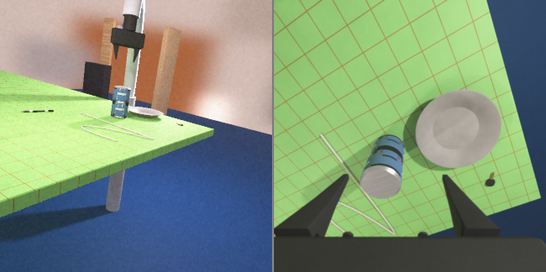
Checking: how far is the can at (384, 168) from my camera right now in mm?
252 millimetres.

Checking: how far is the plate at (458, 128) from my camera right now in mm?
350 millimetres.

distance from the plate at (458, 128) to the point at (472, 66) in mm?
120 millimetres.

The key at (490, 180) is how far from the camera in mm?
406 millimetres.

Judging from the image, how far is the key at (490, 180) from the can at (384, 168) in mm?
285 millimetres.

What is the distance between the camera and the point at (472, 66) in mm?
303 millimetres.

I want to know how far the point at (541, 116) is from the camera. [mm]
1087 millimetres.

